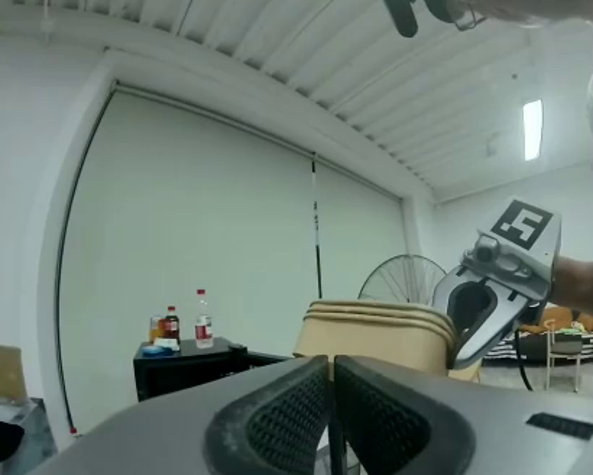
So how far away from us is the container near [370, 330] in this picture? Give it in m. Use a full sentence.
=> The container near [370, 330] is at a depth of 0.17m.
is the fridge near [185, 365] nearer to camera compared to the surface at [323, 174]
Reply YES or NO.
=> YES
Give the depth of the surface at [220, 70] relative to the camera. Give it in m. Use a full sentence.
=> Measured from the camera, the surface at [220, 70] is 1.32m away.
